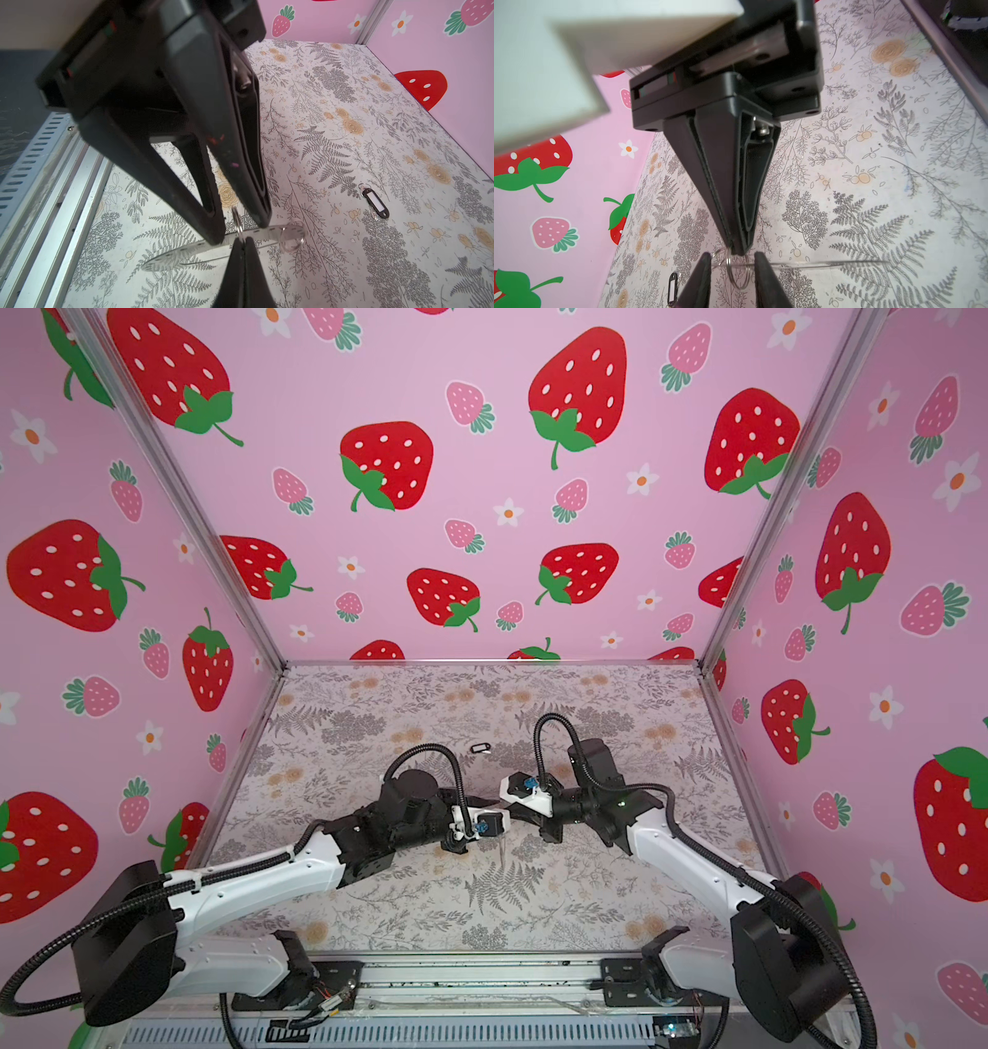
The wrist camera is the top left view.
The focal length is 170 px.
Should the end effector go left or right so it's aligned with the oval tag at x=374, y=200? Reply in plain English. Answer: With respect to the fingers, the oval tag at x=374, y=200 is located on the right.
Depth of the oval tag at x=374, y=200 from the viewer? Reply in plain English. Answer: The oval tag at x=374, y=200 lies at roughly 28.7 centimeters from the camera.
